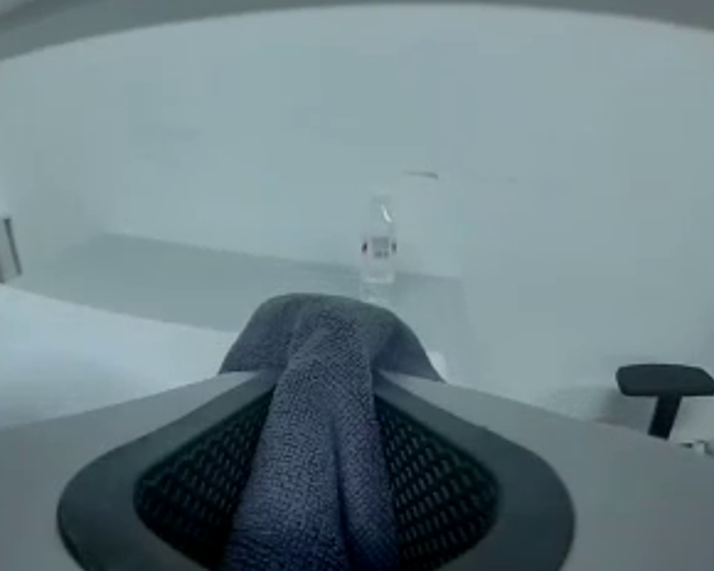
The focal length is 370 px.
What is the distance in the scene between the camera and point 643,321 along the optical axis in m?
0.785

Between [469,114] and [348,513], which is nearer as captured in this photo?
[348,513]

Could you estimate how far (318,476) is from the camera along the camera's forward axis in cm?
9.1

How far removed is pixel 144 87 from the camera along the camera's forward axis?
749 mm

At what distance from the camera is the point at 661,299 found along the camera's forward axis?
75.2cm

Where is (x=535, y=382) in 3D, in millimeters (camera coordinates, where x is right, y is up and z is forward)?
(442, -254, 915)

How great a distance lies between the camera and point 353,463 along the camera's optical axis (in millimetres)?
95

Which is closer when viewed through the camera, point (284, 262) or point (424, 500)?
point (424, 500)

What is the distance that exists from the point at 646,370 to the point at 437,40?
0.806 metres

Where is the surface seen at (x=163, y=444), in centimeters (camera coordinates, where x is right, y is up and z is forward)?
(-3.9, -3.5, 7.2)

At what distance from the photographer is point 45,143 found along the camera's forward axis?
897 millimetres

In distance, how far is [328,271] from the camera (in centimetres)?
84.8

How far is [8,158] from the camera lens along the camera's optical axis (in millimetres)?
964

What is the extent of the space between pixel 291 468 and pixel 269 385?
0.078 ft

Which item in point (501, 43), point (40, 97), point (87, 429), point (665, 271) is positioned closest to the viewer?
point (87, 429)

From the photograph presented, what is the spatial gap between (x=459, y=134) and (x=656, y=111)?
16.01 inches

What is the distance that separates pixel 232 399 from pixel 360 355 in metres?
0.037

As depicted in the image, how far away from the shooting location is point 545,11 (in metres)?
0.533

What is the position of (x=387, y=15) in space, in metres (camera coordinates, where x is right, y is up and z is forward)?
(0.070, 0.509, 0.590)

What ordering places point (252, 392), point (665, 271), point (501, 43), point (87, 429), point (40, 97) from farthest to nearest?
point (40, 97) > point (665, 271) > point (501, 43) > point (252, 392) > point (87, 429)

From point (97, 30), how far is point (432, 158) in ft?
3.091

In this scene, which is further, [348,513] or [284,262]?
[284,262]

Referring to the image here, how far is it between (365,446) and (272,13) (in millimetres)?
815
